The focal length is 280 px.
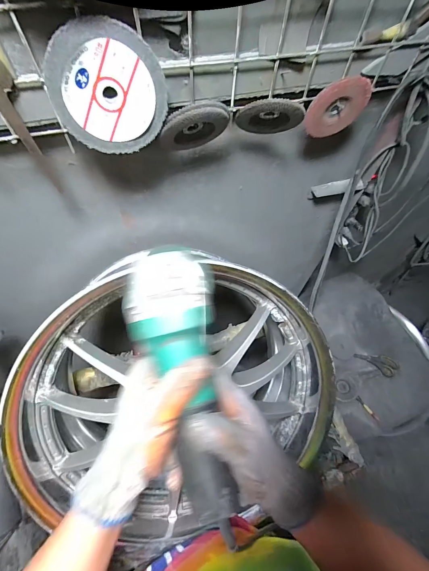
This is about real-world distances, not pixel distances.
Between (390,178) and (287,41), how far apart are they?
0.399 metres

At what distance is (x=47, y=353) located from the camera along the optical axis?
37.9cm

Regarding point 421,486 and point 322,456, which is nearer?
point 322,456

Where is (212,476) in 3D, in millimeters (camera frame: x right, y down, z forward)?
(-2, 162, 234)

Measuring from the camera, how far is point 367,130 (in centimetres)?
50.4

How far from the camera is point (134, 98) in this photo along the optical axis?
0.999 ft

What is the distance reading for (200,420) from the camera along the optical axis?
0.231 meters

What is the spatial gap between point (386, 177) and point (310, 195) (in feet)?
0.544

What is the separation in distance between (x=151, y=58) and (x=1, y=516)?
68.2 centimetres

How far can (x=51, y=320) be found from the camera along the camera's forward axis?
0.327 meters

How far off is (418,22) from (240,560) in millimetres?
676

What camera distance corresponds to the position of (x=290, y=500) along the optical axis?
0.250 metres

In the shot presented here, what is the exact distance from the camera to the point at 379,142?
52.6 cm

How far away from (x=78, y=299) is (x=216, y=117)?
11.06 inches

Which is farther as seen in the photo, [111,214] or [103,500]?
[111,214]

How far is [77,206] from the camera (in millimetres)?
487

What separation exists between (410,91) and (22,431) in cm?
73.8

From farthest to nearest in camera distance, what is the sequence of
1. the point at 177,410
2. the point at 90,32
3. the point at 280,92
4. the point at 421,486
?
1. the point at 421,486
2. the point at 280,92
3. the point at 90,32
4. the point at 177,410

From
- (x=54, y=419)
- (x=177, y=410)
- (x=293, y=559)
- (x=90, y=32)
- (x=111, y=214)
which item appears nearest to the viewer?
(x=177, y=410)

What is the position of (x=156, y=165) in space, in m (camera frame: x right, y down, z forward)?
(-0.097, -0.201, 0.460)

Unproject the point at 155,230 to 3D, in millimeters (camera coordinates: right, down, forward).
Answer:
(-128, -118, 593)

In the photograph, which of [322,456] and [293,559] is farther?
[322,456]

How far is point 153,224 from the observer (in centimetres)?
57.7
